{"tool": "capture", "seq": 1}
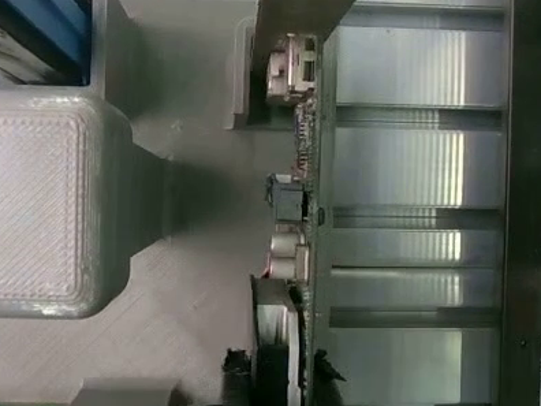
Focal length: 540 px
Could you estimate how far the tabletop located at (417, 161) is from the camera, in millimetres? 217 mm
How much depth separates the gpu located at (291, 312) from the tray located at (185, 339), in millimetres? 73 mm
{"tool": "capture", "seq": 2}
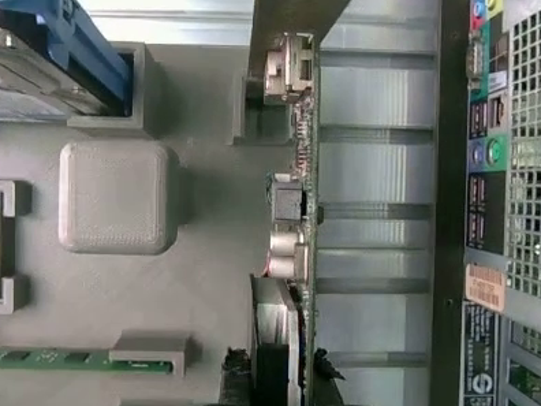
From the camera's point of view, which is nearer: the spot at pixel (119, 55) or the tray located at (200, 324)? The spot at pixel (119, 55)
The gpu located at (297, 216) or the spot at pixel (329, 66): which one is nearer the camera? The gpu located at (297, 216)
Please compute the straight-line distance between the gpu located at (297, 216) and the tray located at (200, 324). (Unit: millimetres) 152 mm
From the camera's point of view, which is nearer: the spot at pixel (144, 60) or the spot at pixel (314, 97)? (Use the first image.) The spot at pixel (314, 97)
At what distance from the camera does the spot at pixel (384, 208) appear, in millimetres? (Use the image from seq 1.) 216 mm
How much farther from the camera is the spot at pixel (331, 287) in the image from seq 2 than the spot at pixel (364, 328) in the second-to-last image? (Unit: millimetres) 71 mm
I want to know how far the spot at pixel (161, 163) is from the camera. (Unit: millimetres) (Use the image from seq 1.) 197 mm
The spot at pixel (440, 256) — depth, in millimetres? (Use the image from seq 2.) 274 mm
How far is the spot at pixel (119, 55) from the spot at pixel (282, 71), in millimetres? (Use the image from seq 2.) 116 mm
